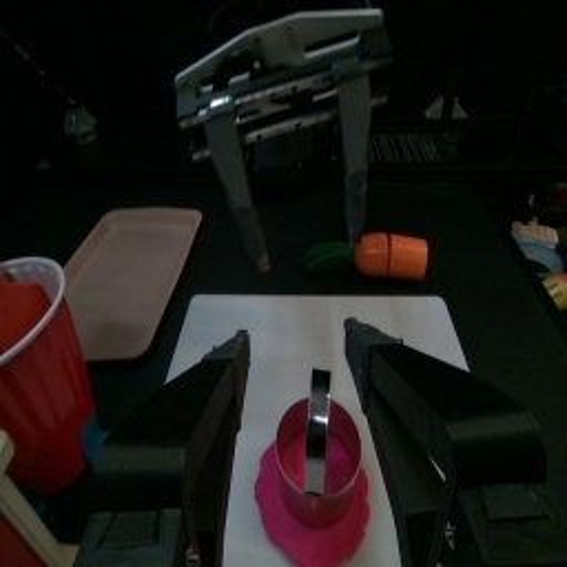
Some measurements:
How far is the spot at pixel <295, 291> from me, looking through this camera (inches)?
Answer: about 14.9 in
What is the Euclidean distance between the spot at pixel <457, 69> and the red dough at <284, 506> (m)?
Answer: about 0.605 m
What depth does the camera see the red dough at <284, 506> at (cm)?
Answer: about 21.9 cm
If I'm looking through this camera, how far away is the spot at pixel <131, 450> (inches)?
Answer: about 2.8 in
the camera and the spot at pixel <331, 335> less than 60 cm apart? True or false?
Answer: true
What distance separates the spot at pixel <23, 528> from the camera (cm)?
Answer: about 17.5 cm
